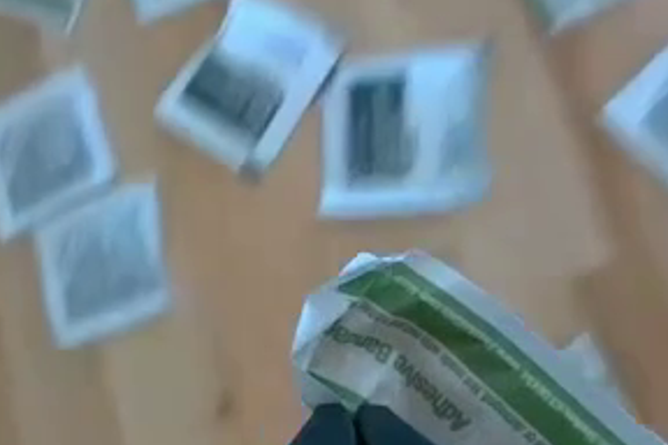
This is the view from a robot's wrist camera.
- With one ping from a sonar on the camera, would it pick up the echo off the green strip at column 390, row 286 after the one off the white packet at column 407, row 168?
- no
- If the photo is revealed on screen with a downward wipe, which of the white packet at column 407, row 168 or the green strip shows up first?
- the white packet
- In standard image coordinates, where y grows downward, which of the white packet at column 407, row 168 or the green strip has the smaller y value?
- the white packet
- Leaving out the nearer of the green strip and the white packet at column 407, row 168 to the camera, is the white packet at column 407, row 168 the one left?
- yes
